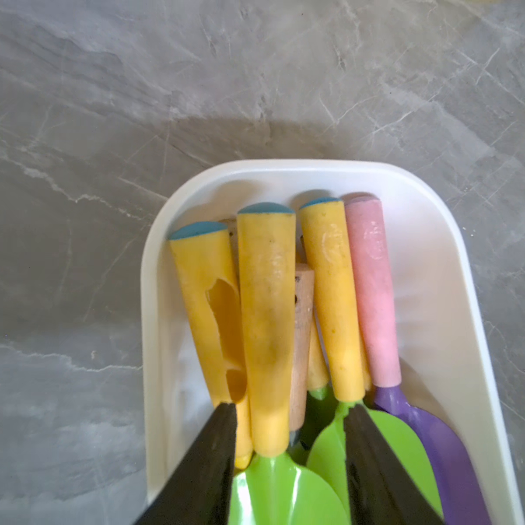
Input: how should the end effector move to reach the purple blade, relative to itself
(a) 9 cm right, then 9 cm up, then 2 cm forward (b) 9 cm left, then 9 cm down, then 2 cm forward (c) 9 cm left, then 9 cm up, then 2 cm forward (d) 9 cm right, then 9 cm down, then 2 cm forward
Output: d
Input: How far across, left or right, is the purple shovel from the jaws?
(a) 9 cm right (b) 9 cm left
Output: a
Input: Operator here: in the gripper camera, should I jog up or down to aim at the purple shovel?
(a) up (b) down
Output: b
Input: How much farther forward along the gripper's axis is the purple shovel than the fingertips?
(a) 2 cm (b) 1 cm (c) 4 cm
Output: c
